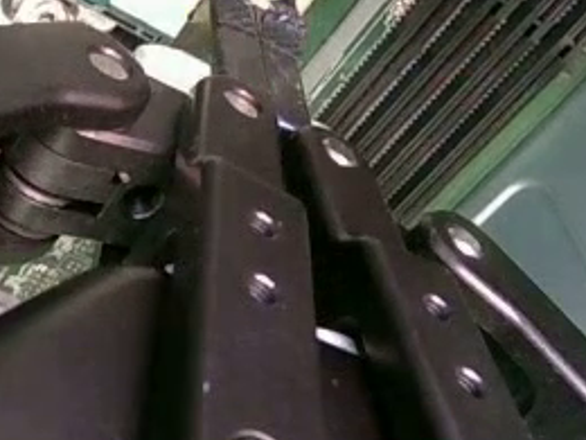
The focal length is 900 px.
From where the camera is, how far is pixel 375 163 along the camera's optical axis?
0.22 metres

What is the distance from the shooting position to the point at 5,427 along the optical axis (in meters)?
0.06

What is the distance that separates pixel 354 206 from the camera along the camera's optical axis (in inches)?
4.63

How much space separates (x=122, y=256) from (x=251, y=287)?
36mm

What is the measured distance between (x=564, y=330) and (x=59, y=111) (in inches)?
2.70

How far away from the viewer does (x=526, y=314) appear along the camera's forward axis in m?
0.12

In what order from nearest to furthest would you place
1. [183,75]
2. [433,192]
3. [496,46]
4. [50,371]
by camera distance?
[50,371]
[183,75]
[496,46]
[433,192]

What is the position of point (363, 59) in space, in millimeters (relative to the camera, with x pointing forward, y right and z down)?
(205, 16, -36)

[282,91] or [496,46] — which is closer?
[282,91]

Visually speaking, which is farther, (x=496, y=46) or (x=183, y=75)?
(x=496, y=46)

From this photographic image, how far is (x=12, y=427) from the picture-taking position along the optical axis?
64 millimetres

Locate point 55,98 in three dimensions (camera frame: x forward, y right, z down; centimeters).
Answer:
(9.8, -2.7, -1.4)

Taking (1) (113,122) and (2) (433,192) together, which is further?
(2) (433,192)

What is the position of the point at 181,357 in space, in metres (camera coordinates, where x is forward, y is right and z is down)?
(0.073, -0.009, 0.011)

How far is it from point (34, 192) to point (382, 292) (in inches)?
1.65

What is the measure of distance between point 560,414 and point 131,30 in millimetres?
119

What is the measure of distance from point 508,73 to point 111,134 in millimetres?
127

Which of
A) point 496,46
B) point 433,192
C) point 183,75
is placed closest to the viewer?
point 183,75

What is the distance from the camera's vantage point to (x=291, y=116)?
133 millimetres

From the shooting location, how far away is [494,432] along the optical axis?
0.279 ft

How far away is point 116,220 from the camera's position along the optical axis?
11.2 cm

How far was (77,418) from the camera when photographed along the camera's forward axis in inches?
2.71
